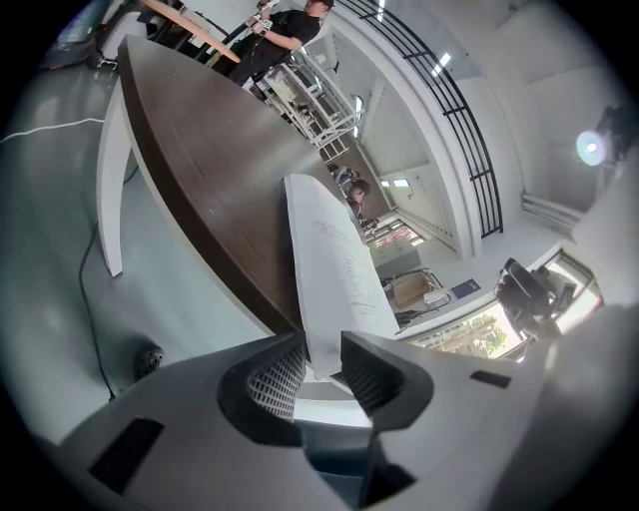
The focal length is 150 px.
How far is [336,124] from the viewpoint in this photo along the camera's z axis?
2026 mm

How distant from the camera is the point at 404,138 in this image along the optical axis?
2.767 metres

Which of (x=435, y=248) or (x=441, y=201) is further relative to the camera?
(x=435, y=248)

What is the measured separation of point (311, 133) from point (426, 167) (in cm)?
235.1

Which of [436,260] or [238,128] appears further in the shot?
[436,260]

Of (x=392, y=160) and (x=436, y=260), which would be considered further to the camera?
(x=392, y=160)

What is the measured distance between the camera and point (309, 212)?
176mm

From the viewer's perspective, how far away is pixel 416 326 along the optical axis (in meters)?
2.115

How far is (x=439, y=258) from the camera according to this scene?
2.906 metres

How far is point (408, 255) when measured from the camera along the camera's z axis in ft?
10.202

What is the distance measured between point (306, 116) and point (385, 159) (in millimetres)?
3517

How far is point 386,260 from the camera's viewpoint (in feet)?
10.898

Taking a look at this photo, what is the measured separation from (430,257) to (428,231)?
1253mm

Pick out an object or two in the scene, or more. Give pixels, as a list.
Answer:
- desk (210, 169)
- book (334, 268)

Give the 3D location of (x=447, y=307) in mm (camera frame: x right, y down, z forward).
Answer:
(2030, 844, 1967)

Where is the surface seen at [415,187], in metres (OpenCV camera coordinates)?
(2.641, -1.955, 3.669)

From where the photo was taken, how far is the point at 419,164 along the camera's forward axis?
2.842 meters

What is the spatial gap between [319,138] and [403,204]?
14.554ft
